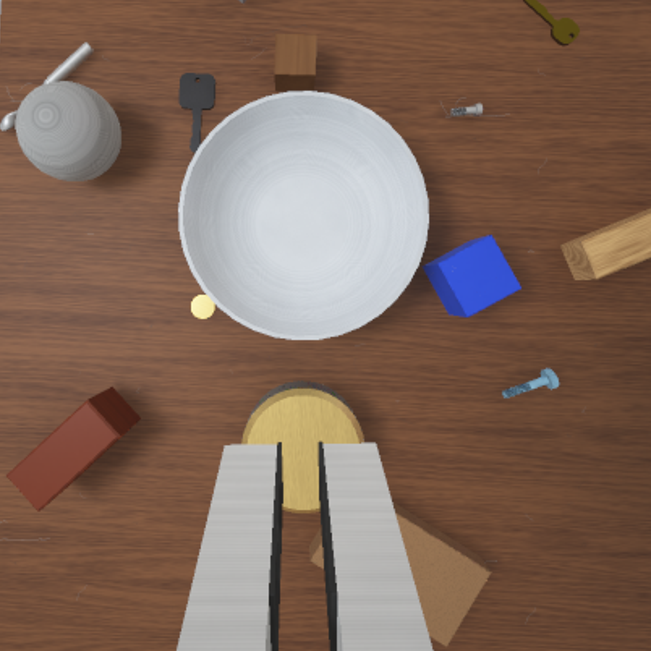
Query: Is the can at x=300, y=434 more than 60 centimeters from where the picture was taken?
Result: no
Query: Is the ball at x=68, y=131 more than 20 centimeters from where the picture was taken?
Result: yes
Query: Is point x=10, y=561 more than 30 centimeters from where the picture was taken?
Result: yes
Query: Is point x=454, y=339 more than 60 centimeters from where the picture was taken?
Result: no
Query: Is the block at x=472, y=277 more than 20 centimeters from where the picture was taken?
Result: yes
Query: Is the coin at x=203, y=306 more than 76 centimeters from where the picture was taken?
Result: no
